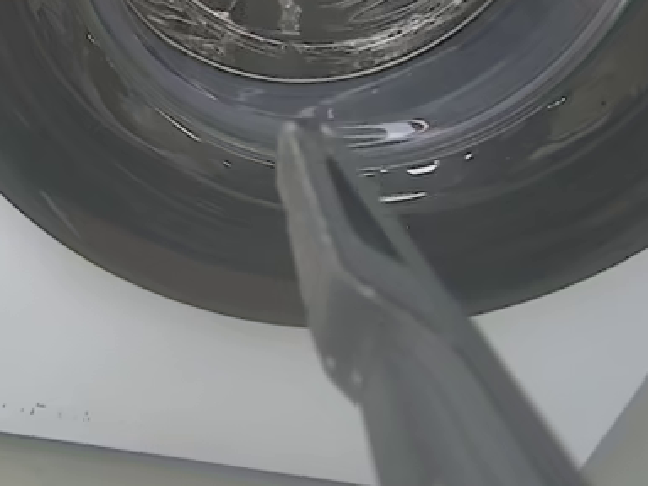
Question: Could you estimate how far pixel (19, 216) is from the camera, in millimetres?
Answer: 521 millimetres.

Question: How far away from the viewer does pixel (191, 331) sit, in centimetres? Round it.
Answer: 61 centimetres.

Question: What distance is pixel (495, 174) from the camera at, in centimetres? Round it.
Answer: 51 centimetres.

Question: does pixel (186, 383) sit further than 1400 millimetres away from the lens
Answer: No.

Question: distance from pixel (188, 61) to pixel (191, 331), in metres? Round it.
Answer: 0.21 metres.

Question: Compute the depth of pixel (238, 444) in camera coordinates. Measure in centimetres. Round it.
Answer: 69 centimetres.

